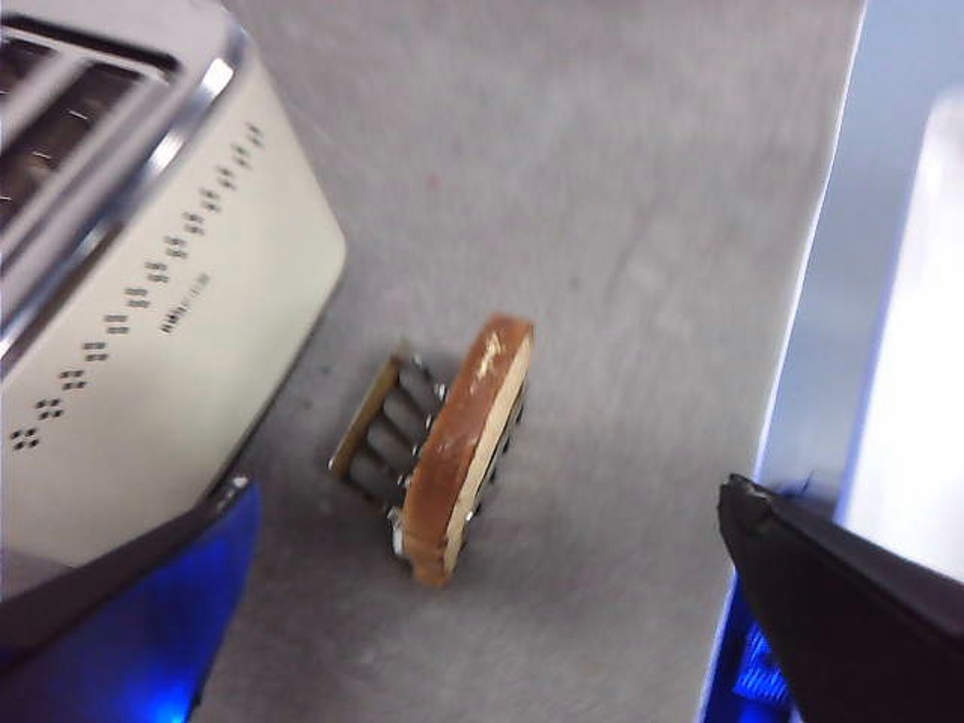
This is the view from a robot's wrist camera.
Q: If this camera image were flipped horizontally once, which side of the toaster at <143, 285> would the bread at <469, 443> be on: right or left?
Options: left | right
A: left
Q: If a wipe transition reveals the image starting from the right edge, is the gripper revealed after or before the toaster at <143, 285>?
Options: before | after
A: before
